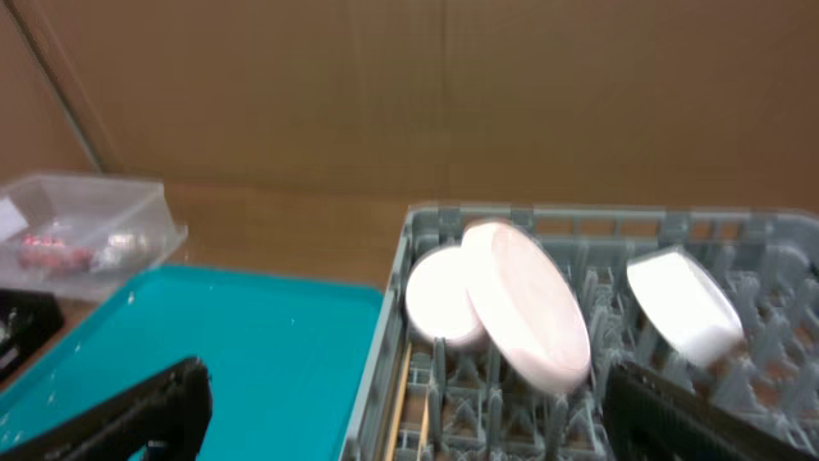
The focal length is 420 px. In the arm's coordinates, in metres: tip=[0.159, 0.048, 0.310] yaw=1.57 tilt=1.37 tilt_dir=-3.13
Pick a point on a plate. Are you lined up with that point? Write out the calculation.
Plate: at (525, 307)
Spot straight below the gripper: below the picture
Offset right in the picture ≈ 0.090 m
Offset up in the picture ≈ 0.199 m
Picture right, in the arm's axes = (cos(yaw), sin(yaw)) = (cos(1.57), sin(1.57)) = (0.001, 1.000)
Picture up, in the arm's axes = (-sin(yaw), cos(yaw)) = (-1.000, 0.001)
Move = offset right × picture right + offset up × picture up = 0.090 × (0.001, 1.000) + 0.199 × (-1.000, 0.001) = (-0.199, 0.090) m
Goal = tip + move = (0.159, 0.048) + (-0.199, 0.090) = (-0.040, 0.138) m
Length of the move = √((-0.199)² + 0.090²) = 0.218 m
Lined up (within 0.02 m)? 0.218 ≥ 0.02, so no
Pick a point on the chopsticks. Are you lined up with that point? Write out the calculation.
Chopsticks: at (396, 416)
Spot straight below the gripper: below the picture
Offset right in the picture ≈ -0.033 m
Offset up in the picture ≈ 0.164 m
Picture right, in the arm's axes = (cos(yaw), sin(yaw)) = (cos(1.57), sin(1.57)) = (0.001, 1.000)
Picture up, in the arm's axes = (-sin(yaw), cos(yaw)) = (-1.000, 0.001)
Move = offset right × picture right + offset up × picture up = -0.033 × (0.001, 1.000) + 0.164 × (-1.000, 0.001) = (-0.164, -0.033) m
Goal = tip + move = (0.159, 0.048) + (-0.164, -0.033) = (-0.005, 0.015) m
Length of the move = √((-0.164)² + (-0.033)²) = 0.167 m
Lined up (within 0.02 m)? 0.167 ≥ 0.02, so no
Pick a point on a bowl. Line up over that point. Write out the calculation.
Bowl: at (442, 301)
Spot straight below the gripper: below the picture
Offset right in the picture ≈ 0.019 m
Offset up in the picture ≈ 0.247 m
Picture right, in the arm's axes = (cos(yaw), sin(yaw)) = (cos(1.57), sin(1.57)) = (0.001, 1.000)
Picture up, in the arm's axes = (-sin(yaw), cos(yaw)) = (-1.000, 0.001)
Move = offset right × picture right + offset up × picture up = 0.019 × (0.001, 1.000) + 0.247 × (-1.000, 0.001) = (-0.247, 0.019) m
Goal = tip + move = (0.159, 0.048) + (-0.247, 0.019) = (-0.088, 0.067) m
Length of the move = √((-0.247)² + 0.019²) = 0.248 m
Lined up before the move (within 0.02 m)? 0.248 ≥ 0.02, so no
